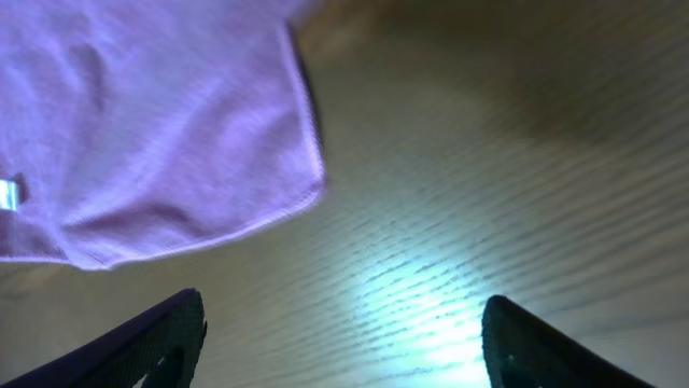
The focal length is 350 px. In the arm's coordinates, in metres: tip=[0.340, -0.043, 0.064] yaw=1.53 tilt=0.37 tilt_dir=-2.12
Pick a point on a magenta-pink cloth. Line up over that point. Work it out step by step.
Magenta-pink cloth: pixel (162, 155)
Where the gripper would land: (393, 229)
Offset right in the picture ≈ -0.122 m
Offset up in the picture ≈ 0.030 m
Picture right, in the arm's axes = (cos(yaw), sin(yaw)) = (cos(1.53), sin(1.53)) = (0.041, 0.999)
Picture up, in the arm's axes = (-sin(yaw), cos(yaw)) = (-0.999, 0.041)
Move = offset right · picture right + offset up · picture up = -0.122 · (0.041, 0.999) + 0.030 · (-0.999, 0.041) = (-0.035, -0.121) m
New position = tip + move = (0.340, -0.043) + (-0.035, -0.121) = (0.305, -0.164) m
Length of the move = √((-0.035)² + (-0.121)²) = 0.126 m
Lined up to begin with (within 0.02 m)? 0.126 ≥ 0.02, so no
